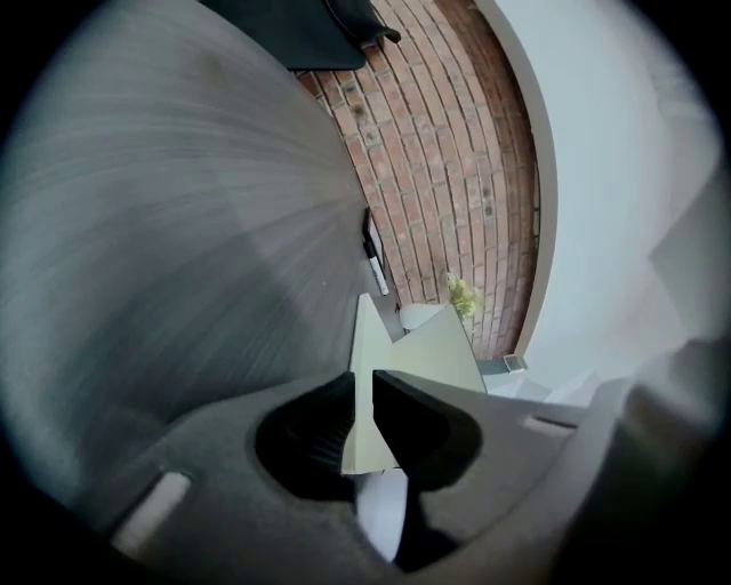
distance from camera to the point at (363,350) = 184 millimeters.
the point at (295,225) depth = 133 millimeters.
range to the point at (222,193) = 69 millimeters.
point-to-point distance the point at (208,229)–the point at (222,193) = 25 millimeters.
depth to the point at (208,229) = 61 millimeters.
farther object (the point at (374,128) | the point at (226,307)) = The point at (374,128).
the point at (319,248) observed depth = 165 millimeters.
